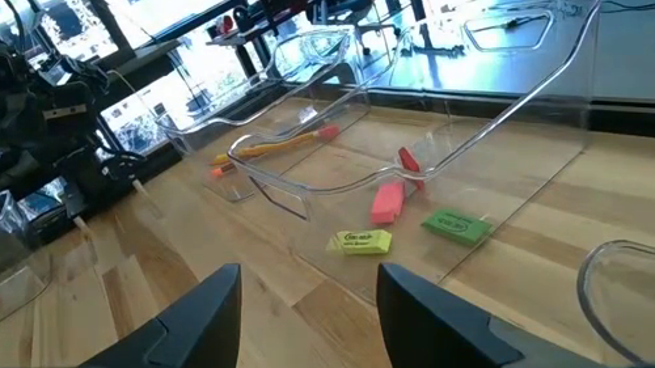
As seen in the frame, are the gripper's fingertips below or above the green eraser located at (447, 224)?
below
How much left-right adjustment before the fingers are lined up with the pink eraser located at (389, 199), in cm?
right by 9.2
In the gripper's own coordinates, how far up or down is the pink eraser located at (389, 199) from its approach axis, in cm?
down by 7.0
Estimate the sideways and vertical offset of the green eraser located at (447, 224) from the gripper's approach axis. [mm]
right by 122 and down by 70
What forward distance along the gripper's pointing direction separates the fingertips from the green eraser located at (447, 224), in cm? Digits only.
20.3
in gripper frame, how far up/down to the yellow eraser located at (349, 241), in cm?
down by 9.2
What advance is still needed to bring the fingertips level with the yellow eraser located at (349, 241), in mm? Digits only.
219
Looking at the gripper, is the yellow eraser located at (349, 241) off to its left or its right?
right
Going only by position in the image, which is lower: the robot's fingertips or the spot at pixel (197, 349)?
the spot at pixel (197, 349)
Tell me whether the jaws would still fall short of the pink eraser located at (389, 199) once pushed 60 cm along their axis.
no
